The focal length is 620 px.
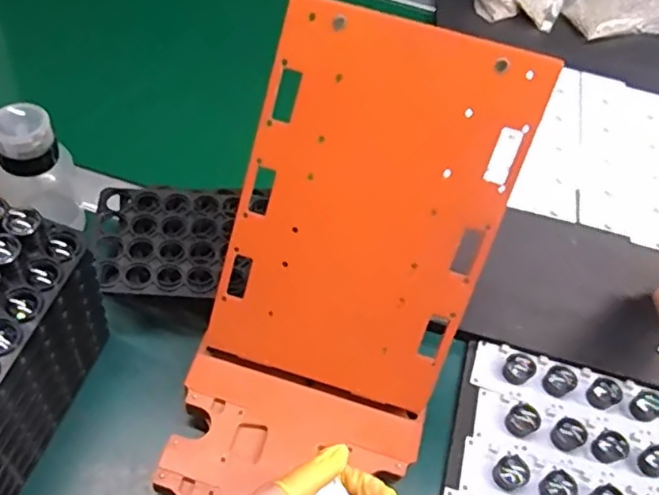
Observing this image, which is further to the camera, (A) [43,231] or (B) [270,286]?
(B) [270,286]

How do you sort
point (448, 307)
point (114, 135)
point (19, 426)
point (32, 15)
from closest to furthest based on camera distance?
1. point (19, 426)
2. point (448, 307)
3. point (32, 15)
4. point (114, 135)

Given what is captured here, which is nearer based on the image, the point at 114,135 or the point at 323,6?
the point at 323,6

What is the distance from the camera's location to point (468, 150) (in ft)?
1.290

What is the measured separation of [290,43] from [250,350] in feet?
0.662

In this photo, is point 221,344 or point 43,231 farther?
point 221,344

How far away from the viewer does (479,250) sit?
0.403 meters

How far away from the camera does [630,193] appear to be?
0.646m

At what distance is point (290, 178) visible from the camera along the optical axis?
403 millimetres

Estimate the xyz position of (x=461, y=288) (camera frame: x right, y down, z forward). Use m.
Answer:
(0.082, 0.028, 0.409)

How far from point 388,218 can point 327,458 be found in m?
0.156

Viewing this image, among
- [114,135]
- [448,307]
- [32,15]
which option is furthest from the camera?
[114,135]

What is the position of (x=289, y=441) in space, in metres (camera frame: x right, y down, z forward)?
(-0.028, 0.134, 0.412)

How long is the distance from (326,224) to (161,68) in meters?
0.713

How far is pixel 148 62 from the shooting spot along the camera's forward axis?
3.293 feet

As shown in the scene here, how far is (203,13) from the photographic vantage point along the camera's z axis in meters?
0.956

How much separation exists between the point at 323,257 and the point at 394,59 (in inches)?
4.96

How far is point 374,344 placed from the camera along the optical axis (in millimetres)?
420

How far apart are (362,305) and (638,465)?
0.251m

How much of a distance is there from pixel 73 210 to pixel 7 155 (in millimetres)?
100

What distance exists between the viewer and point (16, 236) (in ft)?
1.163

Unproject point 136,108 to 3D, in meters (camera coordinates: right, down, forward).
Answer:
(-0.328, -0.231, 1.041)

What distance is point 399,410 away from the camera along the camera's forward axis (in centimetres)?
43.8
